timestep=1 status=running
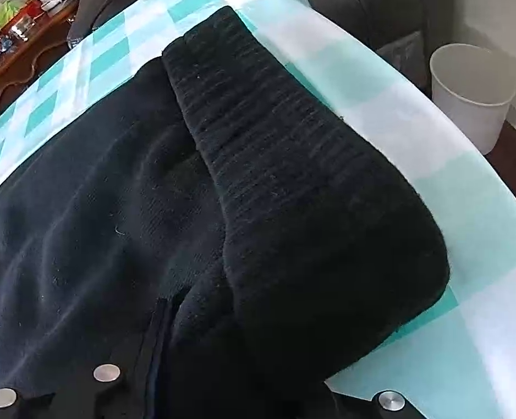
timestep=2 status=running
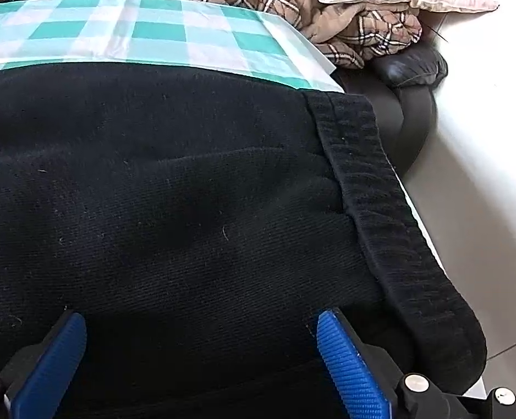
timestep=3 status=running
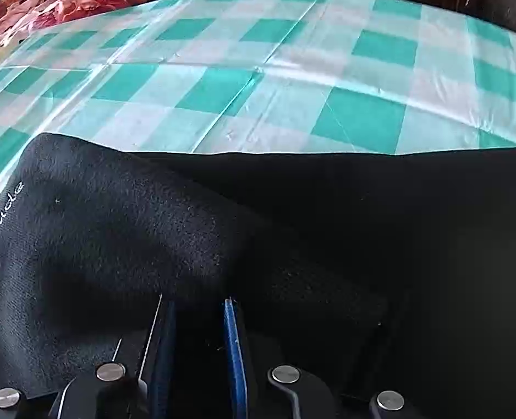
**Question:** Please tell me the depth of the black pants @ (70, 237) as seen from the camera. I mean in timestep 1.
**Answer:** Around 6.2 inches.

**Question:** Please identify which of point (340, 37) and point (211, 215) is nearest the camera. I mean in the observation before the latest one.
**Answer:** Point (211, 215).

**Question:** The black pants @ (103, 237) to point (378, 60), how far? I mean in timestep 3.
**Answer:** Around 10.1 inches.

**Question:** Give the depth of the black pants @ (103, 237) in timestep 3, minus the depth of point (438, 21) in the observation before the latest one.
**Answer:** -25.0 inches.

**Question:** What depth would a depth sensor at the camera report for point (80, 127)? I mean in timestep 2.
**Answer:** Around 5.4 inches.

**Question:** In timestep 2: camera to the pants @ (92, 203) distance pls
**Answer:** Around 4.5 inches.

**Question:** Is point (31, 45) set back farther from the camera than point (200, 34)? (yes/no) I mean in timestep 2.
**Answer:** No.

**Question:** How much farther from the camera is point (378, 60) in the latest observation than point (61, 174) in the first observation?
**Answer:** 2.9 inches.

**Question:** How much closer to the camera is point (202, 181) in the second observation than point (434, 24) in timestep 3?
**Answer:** 6.5 inches.

